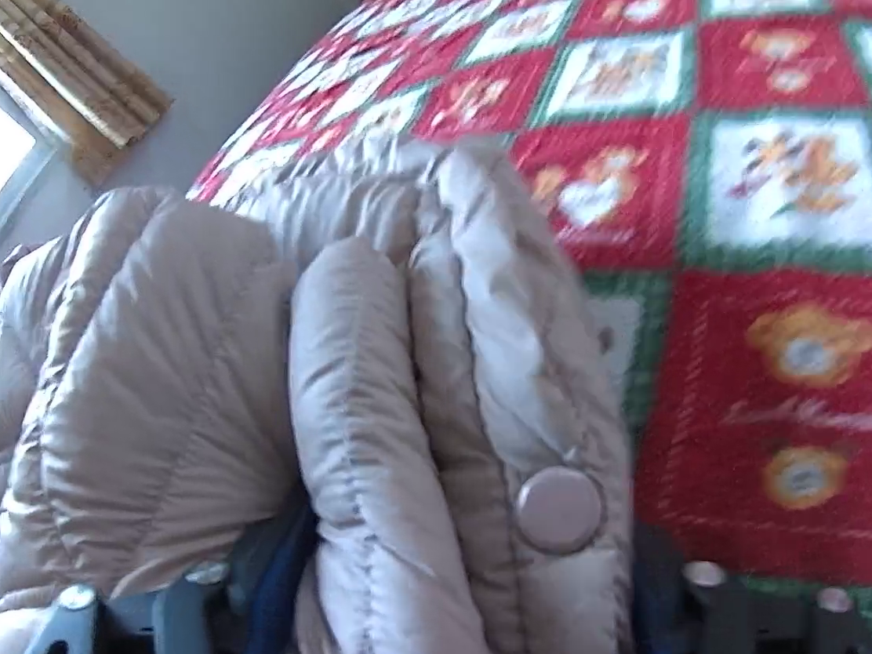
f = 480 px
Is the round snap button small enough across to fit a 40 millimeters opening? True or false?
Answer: True
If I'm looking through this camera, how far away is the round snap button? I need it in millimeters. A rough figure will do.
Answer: About 78 millimeters from the camera.
